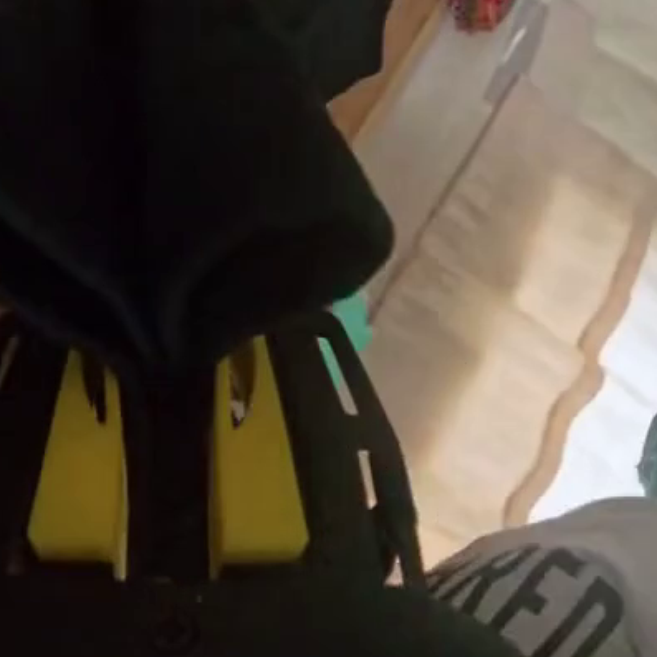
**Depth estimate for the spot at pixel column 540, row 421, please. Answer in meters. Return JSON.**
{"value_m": 1.2}

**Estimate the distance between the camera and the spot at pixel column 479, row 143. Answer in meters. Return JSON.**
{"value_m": 1.3}

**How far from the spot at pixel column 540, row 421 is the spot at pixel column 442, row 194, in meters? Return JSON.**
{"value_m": 0.6}

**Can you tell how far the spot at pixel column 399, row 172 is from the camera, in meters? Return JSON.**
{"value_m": 1.2}

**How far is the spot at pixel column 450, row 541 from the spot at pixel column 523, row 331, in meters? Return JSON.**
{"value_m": 0.6}

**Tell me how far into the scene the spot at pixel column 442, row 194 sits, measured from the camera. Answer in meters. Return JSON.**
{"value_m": 1.2}

